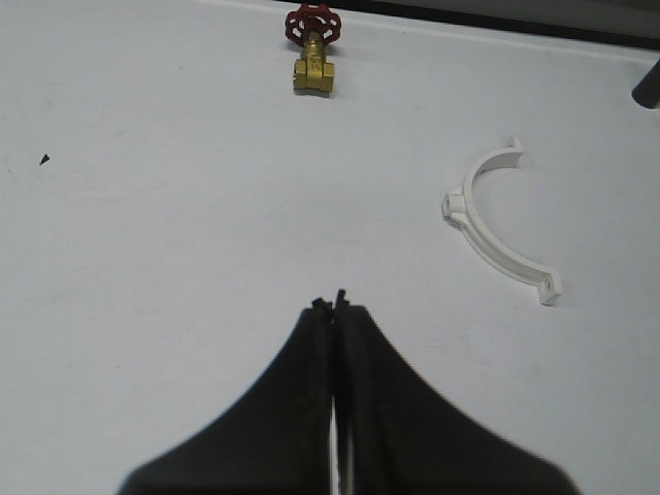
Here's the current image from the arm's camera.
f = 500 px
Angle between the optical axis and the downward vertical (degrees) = 32
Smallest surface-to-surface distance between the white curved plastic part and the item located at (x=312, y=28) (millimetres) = 139
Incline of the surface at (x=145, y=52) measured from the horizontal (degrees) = 0
